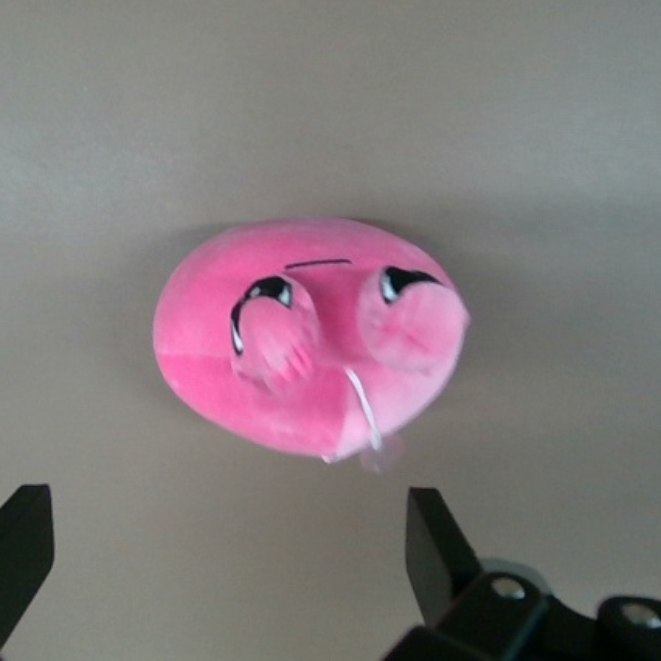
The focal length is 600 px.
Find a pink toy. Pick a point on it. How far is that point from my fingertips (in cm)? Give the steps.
Where the fingertips would meet: pixel (229, 522), depth ≈ 16.4 cm
Pink toy: pixel (309, 334), depth ≈ 26.8 cm
Ahead = object depth - fingertip depth = 26.8 - 16.4 = 10.4 cm
Right of the fingertips ≈ 2.9 cm
Down from the fingertips ≈ -4.5 cm
Straight-line distance = √(ahead² + right² + down²) = √(10.4² + 2.9² + (-4.5)²) = 11.7 cm
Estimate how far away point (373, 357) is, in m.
0.299
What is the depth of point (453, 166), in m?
0.431
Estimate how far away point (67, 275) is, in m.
0.440
